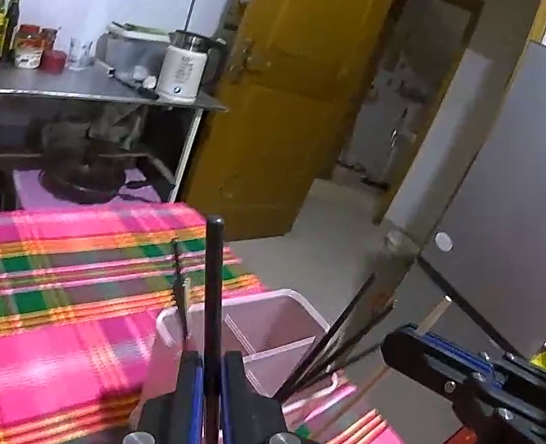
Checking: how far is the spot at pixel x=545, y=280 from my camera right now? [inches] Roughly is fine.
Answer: Approximately 36 in
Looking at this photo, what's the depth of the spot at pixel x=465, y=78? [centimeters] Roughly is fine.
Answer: Approximately 265 cm
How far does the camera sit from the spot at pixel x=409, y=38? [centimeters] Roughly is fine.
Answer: Approximately 341 cm
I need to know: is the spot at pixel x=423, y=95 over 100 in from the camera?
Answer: Yes
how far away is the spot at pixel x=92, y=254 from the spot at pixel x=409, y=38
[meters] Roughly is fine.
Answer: Approximately 3.74 m
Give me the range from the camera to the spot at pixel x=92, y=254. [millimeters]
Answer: Approximately 524 mm
